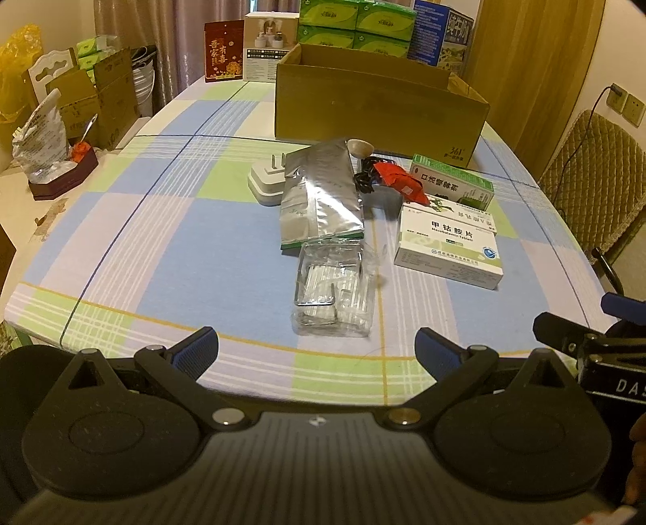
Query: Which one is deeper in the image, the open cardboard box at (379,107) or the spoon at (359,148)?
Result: The open cardboard box is the more distant one.
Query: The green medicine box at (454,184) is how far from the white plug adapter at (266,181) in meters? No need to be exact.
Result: I get 0.23m.
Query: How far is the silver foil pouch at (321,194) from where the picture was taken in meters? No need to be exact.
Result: About 0.30m.
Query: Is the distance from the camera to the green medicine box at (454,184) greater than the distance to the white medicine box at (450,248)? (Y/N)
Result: Y
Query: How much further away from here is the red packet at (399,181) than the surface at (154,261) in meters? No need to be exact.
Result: The red packet at (399,181) is 0.04m farther back.
